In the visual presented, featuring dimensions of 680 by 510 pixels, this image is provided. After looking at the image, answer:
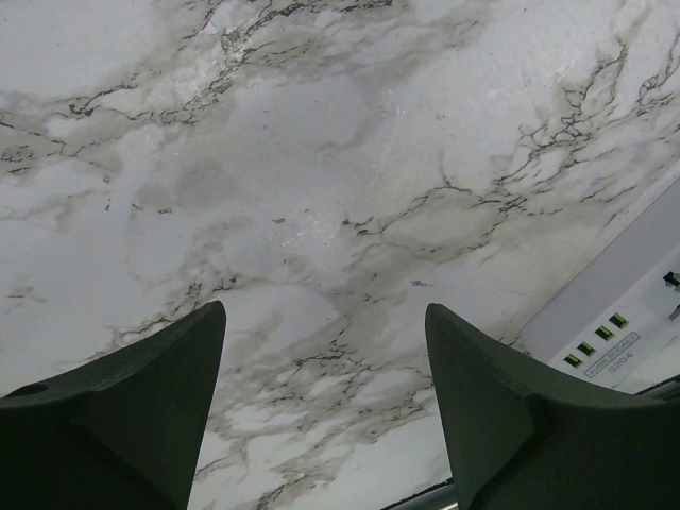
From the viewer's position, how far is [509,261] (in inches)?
9.00

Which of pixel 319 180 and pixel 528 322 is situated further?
pixel 528 322

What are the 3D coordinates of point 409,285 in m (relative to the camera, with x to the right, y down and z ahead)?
(0.036, 0.014, 0.230)

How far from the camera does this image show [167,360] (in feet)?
0.328

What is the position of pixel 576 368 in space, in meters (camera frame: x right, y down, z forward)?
(0.129, 0.060, 0.228)

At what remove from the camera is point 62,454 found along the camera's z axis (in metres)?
0.063

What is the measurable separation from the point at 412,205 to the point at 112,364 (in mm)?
154

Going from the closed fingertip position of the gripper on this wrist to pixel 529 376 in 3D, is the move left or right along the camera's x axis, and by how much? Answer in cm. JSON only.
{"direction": "right", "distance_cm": 4.4}

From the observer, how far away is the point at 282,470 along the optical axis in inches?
11.41

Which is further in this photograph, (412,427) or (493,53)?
(412,427)

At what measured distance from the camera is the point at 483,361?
92 millimetres

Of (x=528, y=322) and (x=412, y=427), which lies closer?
(x=528, y=322)

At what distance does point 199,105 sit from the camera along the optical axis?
179 millimetres

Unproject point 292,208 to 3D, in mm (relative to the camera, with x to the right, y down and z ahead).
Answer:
(-25, -25, 204)

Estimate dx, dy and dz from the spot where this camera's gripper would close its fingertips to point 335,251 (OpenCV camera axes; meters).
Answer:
(0.002, -0.023, 0.067)

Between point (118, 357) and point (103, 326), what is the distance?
0.153m

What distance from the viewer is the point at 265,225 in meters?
0.206

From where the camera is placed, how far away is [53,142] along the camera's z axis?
0.180m

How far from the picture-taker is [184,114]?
180 millimetres

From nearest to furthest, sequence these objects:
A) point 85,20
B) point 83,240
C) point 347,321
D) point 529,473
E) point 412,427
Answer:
point 529,473, point 85,20, point 83,240, point 347,321, point 412,427

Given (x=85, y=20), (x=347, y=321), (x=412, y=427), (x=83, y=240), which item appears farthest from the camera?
(x=412, y=427)

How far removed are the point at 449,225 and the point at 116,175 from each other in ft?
0.533

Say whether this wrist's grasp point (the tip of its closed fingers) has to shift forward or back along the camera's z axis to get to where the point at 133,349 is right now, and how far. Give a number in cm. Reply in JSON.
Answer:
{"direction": "back", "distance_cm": 5.0}

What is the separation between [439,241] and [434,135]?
55mm

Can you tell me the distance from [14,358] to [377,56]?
248mm

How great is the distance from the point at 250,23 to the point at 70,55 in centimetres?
7.4

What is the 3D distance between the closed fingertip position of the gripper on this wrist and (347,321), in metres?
0.090
